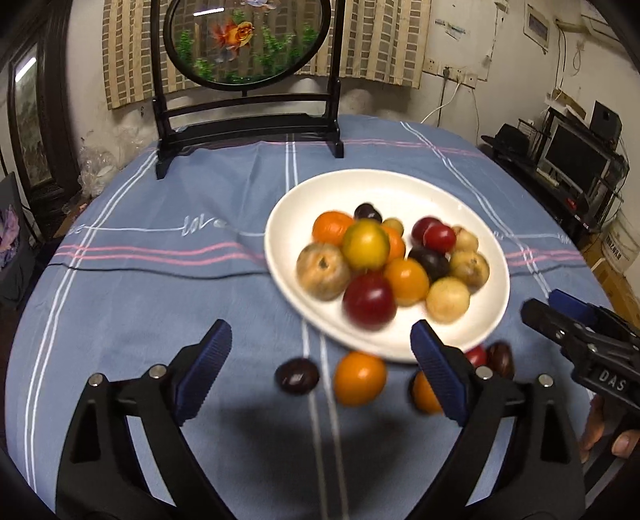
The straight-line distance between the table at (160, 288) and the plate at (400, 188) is 31 centimetres.
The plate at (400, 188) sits 31 centimetres from the camera.
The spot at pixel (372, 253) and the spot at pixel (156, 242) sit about 24 centimetres from each other.
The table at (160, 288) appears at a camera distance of 20 centimetres.
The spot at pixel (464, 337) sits 16 centimetres from the camera.
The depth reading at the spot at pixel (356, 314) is 17 centimetres.
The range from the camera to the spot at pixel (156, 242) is 24 centimetres.
